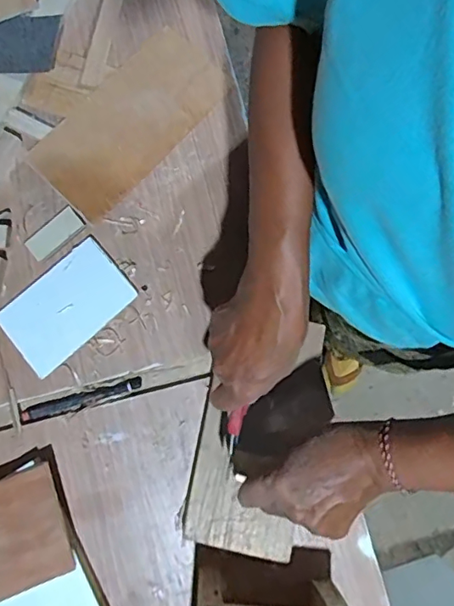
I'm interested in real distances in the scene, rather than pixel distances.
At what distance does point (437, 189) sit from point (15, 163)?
431 mm

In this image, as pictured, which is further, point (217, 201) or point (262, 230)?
point (217, 201)

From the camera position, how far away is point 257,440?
486 millimetres

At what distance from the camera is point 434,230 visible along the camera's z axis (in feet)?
0.807

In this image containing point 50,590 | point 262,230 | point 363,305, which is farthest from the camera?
point 50,590

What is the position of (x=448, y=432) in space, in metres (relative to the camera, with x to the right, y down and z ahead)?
(0.141, 0.078, 0.351)

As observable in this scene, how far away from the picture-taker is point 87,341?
0.497 m

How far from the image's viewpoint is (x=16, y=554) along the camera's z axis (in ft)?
1.534

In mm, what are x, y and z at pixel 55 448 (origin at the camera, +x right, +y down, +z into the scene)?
(-165, 132, 495)

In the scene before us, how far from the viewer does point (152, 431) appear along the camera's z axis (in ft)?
1.650

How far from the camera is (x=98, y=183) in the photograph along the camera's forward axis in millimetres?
494

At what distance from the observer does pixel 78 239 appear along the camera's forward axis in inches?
19.64

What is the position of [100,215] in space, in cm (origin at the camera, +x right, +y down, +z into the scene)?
(-13.3, -9.3, 49.8)

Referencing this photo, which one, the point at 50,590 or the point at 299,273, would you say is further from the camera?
the point at 50,590

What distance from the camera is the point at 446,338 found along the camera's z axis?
1.117 ft

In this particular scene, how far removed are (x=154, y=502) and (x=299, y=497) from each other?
169mm

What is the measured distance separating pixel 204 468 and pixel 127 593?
0.428ft

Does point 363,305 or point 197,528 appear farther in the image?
point 197,528

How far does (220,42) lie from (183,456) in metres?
0.434

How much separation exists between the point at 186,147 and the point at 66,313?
21.3 centimetres

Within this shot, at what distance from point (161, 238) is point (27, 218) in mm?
143

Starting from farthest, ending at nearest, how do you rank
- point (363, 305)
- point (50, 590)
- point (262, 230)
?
point (50, 590) → point (363, 305) → point (262, 230)

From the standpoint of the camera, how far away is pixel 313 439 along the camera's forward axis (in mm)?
411
